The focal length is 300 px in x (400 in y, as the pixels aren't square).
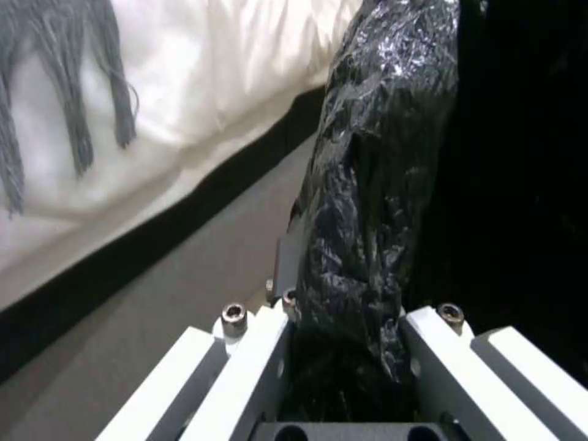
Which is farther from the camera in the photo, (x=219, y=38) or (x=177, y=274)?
(x=177, y=274)

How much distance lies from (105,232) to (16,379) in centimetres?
18.6

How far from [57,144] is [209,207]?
0.256 m

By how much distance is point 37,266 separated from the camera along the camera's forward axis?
0.884ft

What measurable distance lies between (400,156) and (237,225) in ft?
1.613

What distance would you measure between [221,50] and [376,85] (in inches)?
13.57

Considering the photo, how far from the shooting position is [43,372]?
0.370 metres

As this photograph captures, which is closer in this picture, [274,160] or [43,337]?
[43,337]

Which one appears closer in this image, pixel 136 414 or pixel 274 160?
pixel 136 414

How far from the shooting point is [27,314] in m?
0.294

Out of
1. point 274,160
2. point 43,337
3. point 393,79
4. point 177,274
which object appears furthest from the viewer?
point 274,160

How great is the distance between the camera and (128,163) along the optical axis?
30.3 cm

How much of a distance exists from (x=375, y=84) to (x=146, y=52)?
0.290 metres

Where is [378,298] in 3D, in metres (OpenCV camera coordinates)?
(0.025, 0.017, 0.091)

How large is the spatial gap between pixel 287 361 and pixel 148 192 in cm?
30.3

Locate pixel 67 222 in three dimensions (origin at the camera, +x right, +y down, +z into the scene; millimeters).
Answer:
(-209, 0, 271)

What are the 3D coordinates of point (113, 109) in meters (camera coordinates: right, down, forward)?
(-0.173, -0.080, 0.281)

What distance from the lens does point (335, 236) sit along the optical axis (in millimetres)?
92

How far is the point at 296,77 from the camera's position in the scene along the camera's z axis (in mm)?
540

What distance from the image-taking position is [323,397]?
0.096 meters

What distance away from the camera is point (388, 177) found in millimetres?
94

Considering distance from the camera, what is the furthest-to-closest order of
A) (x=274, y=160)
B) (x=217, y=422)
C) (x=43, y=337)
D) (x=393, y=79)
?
(x=274, y=160) → (x=43, y=337) → (x=393, y=79) → (x=217, y=422)

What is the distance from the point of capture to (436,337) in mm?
82
